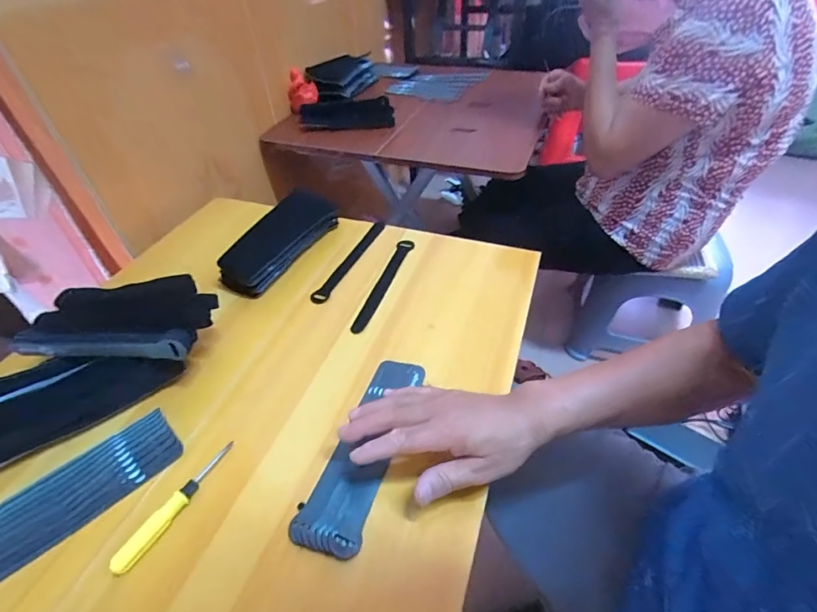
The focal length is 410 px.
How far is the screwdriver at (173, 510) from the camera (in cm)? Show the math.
Edge pixels: (233, 442), (112, 572)
True span across the line of sight ≈ 15.7 cm
Span in the image = √((233 - 112)² + (572 - 442)²) = 178 px
Distance from the camera = focal length × true span / span in the image = 410 × 15.7 / 178 = 36.2 cm
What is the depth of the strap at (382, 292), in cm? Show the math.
Edge pixels: (408, 240), (353, 333)
True span across the line of sight ≈ 15.3 cm
Span in the image = √((408 - 353)² + (333 - 240)²) = 108 px
Distance from the camera = focal length × true span / span in the image = 410 × 15.3 / 108 = 58.1 cm
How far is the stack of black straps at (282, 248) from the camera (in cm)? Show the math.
Edge pixels: (227, 288), (325, 198)
True span across the line of sight ≈ 20.0 cm
Span in the image = √((325 - 227)² + (288 - 198)²) = 133 px
Distance from the camera = focal length × true span / span in the image = 410 × 20.0 / 133 = 61.7 cm
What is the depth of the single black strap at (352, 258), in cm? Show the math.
Edge pixels: (385, 223), (314, 303)
True span across the line of sight ≈ 16.1 cm
Span in the image = √((385 - 314)² + (303 - 223)²) = 107 px
Distance from the camera = focal length × true span / span in the image = 410 × 16.1 / 107 = 61.7 cm
